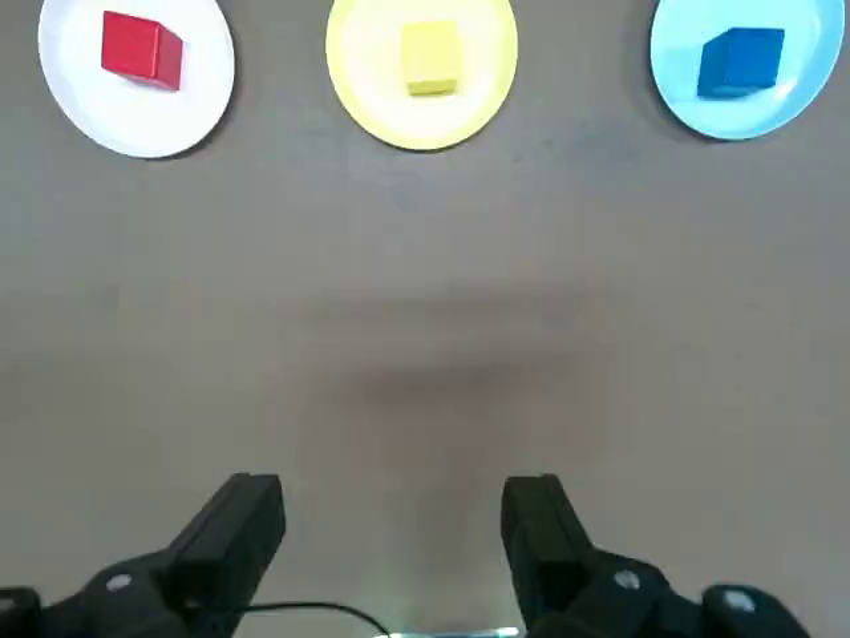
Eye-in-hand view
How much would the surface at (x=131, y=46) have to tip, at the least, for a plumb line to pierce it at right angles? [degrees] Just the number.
1
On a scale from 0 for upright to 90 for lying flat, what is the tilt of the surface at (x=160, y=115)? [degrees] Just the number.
85
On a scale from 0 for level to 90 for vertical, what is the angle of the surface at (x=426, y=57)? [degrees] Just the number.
3
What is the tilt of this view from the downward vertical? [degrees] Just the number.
13
